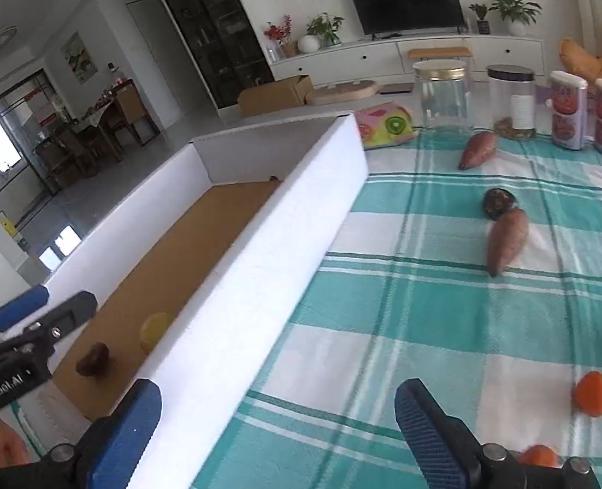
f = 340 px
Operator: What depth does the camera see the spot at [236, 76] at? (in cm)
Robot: ~307.0 cm
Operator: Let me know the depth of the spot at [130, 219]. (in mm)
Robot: ~441 mm
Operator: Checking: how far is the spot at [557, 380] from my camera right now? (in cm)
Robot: ~18.6 cm
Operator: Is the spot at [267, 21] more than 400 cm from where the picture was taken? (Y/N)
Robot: N
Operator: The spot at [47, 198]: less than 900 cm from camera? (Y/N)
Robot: Y
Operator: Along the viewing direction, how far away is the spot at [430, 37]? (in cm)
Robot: ~213.9 cm
